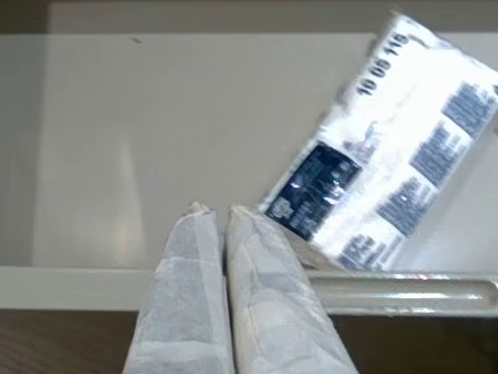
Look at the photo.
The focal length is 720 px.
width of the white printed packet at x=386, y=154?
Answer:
9.2 cm.
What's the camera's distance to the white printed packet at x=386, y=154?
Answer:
48.2 cm.
